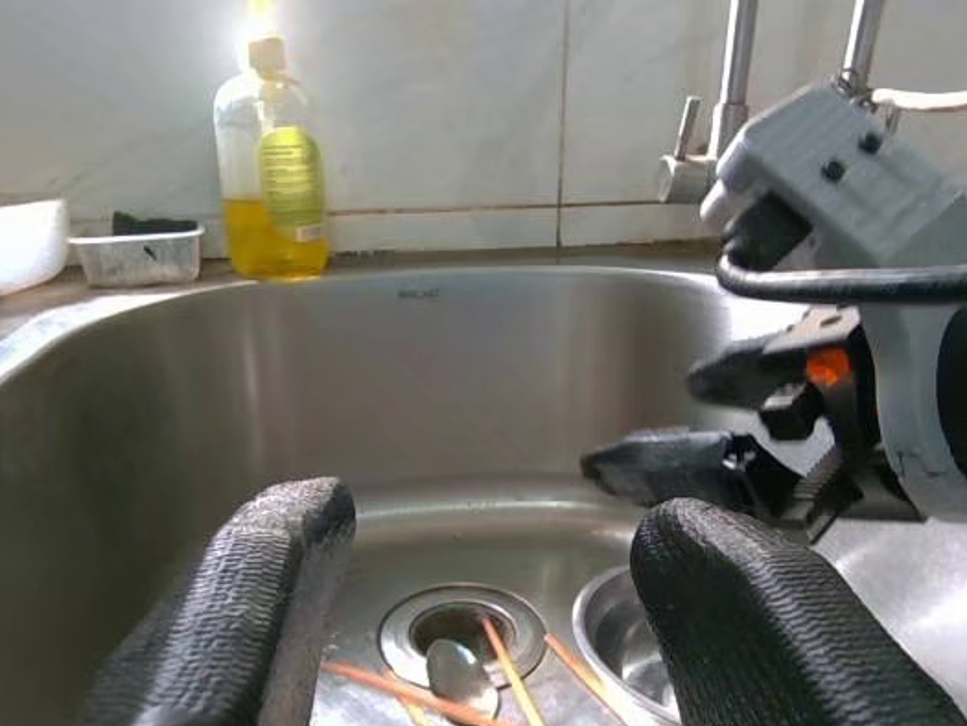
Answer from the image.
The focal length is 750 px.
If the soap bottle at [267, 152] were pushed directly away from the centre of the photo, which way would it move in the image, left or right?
left
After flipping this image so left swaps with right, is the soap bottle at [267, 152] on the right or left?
right
